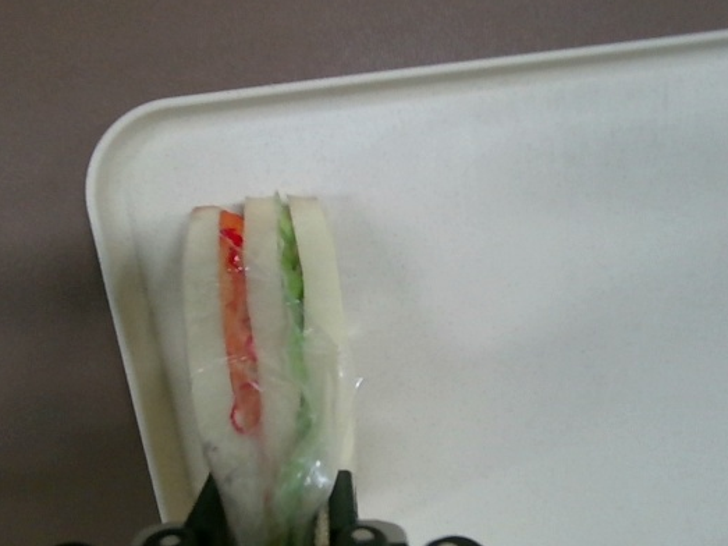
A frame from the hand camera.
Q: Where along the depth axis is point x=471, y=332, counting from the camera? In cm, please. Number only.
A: 22.8
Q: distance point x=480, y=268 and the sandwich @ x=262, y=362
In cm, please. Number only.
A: 11.9
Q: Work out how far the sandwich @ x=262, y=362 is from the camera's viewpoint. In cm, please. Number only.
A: 13.5
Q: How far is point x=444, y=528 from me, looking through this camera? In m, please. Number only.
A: 0.238
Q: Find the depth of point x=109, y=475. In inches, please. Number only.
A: 8.3
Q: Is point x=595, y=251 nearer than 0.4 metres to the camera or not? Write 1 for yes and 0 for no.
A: 1
